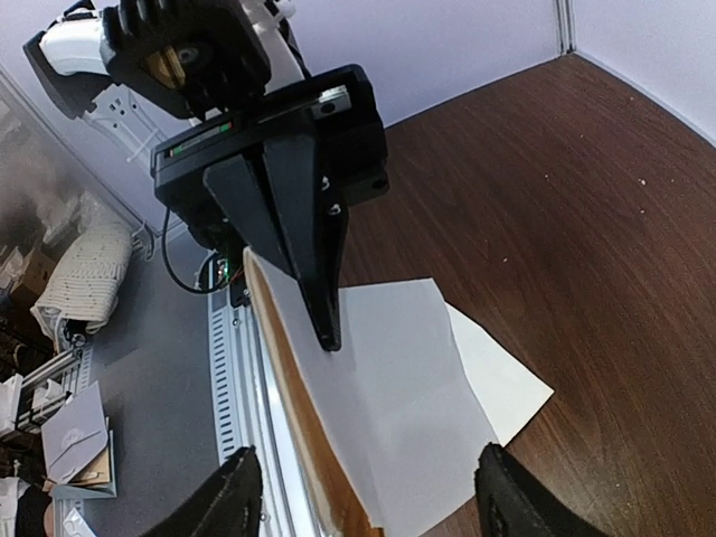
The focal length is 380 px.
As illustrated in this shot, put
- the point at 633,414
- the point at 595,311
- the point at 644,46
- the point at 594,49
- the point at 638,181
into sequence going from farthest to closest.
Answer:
1. the point at 594,49
2. the point at 644,46
3. the point at 638,181
4. the point at 595,311
5. the point at 633,414

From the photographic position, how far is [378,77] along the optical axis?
642mm

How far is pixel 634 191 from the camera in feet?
1.34

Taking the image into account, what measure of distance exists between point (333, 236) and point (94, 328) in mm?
728

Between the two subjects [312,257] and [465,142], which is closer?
[312,257]

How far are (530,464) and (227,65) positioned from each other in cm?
37.3

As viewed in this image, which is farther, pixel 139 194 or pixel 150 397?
pixel 139 194

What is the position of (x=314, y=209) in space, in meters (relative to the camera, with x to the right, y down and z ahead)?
(-0.017, -0.019, 0.129)

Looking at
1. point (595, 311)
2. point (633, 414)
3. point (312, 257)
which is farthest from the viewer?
point (595, 311)

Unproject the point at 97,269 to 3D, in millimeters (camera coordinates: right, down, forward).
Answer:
(-539, 6, 642)

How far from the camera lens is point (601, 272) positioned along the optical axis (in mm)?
374

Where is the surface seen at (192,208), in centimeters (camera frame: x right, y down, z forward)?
(-7.3, -2.5, 15.1)

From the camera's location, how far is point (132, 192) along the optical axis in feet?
2.17

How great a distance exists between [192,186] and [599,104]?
0.65m

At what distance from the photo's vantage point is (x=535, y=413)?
32.3cm

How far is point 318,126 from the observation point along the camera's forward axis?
0.15 m

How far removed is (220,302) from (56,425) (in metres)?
0.43

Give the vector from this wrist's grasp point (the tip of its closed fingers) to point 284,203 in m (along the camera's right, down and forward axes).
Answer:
(-0.029, -0.076, 0.037)

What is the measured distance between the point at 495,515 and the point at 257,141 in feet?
0.47

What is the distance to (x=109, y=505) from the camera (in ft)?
1.36

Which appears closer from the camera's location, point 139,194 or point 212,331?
point 212,331

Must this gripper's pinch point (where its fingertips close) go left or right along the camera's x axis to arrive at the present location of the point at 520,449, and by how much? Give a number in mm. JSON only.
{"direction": "right", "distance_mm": 147}

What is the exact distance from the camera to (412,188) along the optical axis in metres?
0.55

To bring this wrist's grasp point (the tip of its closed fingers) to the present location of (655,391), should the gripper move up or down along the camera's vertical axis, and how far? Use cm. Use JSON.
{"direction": "down", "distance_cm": 6.8}

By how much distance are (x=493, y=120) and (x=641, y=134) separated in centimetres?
25.0

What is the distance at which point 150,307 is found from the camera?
624 mm

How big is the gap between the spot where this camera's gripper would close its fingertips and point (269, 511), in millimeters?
354
